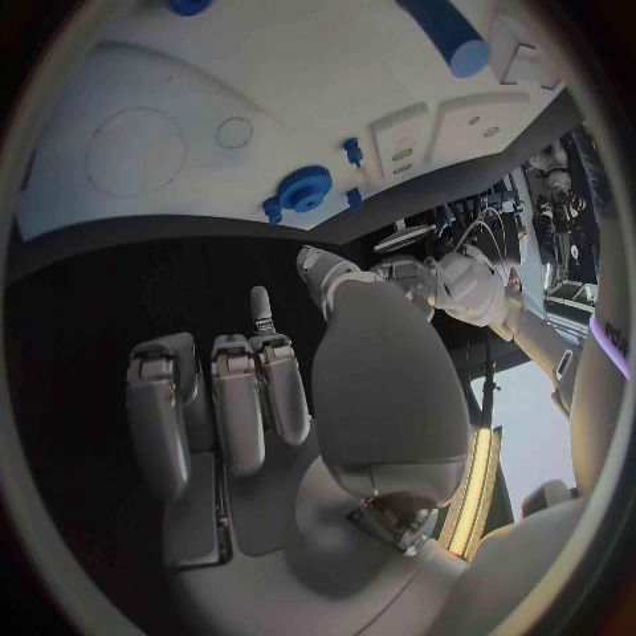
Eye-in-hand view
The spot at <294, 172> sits 152 mm from the camera.
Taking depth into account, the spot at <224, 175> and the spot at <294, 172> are 68 mm apart.
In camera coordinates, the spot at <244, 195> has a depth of 154 mm.
